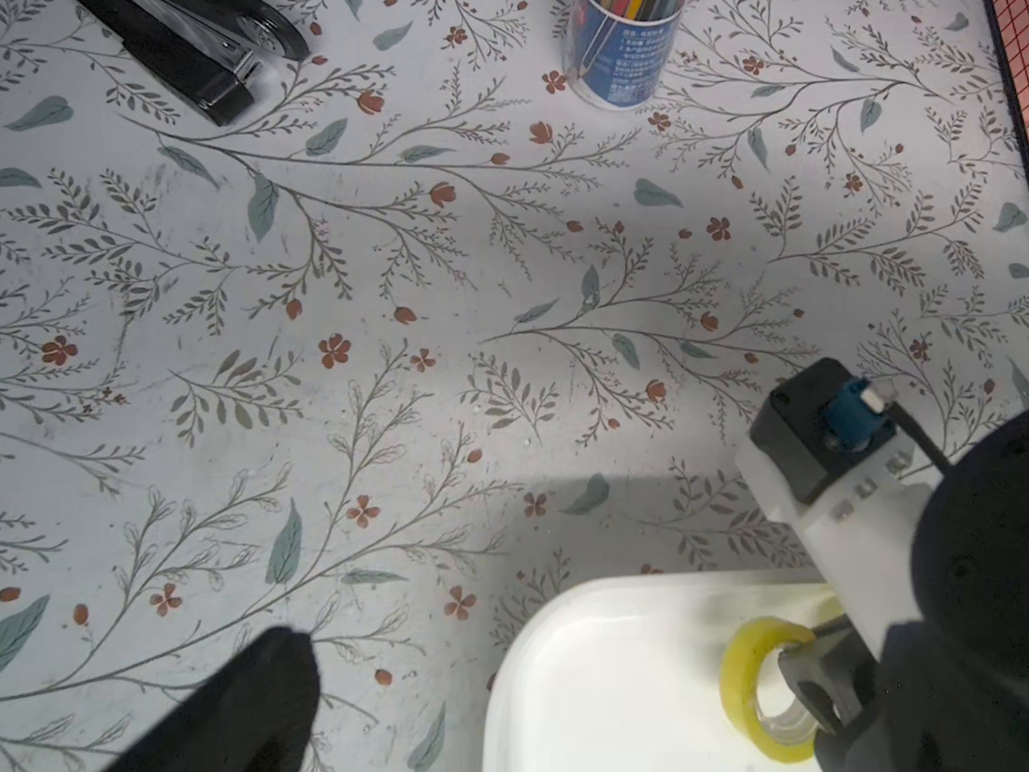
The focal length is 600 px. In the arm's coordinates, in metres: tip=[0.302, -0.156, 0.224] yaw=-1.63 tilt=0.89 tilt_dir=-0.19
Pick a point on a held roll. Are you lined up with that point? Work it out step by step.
Held roll: pixel (751, 668)
Spot straight below the gripper: (519, 612)
Error right in the picture ~ 0.092 m
Error up in the picture ~ -0.018 m
Picture right, in the arm's axes = (cos(yaw), sin(yaw)) = (cos(-1.63), sin(-1.63)) = (-0.059, -0.998)
Picture up, in the arm's axes = (-sin(yaw), cos(yaw)) = (0.998, -0.059)
Move = error right * picture right + error up * picture up = 0.092 * (-0.059, -0.998) + (-0.018) * (0.998, -0.059) = (-0.023, -0.091) m
Target = tip + move = (0.302, -0.156) + (-0.023, -0.091) = (0.279, -0.247) m
Distance to move = sqrt((-0.023)**2 + (-0.091)**2) = 0.094 m
Lined up (within 0.02 m)? 0.094 >= 0.02, so no
